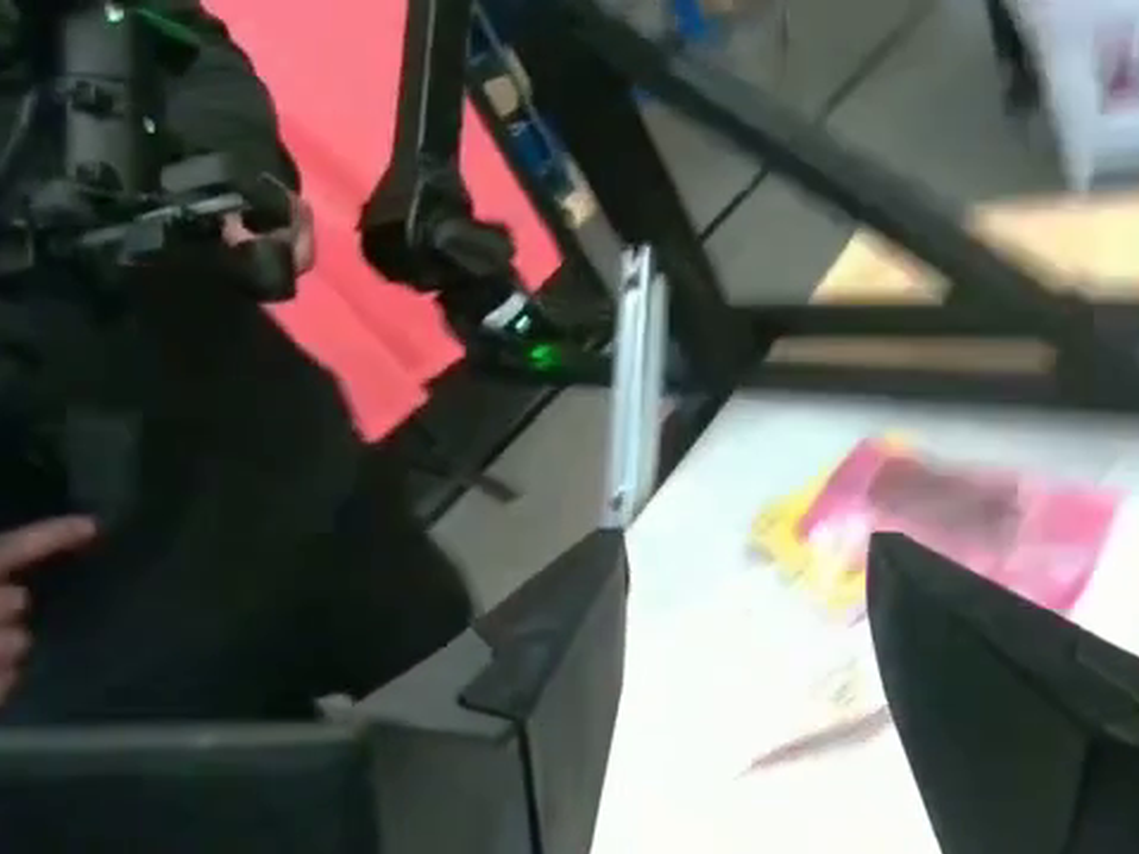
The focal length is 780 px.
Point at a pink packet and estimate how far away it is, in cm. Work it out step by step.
Position in the image: (1016, 524)
Endpoints: (826, 484), (1099, 555)
Apparent size = sqrt((1099 - 826)^2 + (555 - 484)^2) = 282 px
Physical size ≈ 11.9 cm
Depth = focal length * physical size / apparent size = 780 * 11.9 / 282 = 32.9 cm
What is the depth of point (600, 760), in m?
0.092
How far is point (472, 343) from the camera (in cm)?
61.2
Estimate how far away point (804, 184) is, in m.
0.320
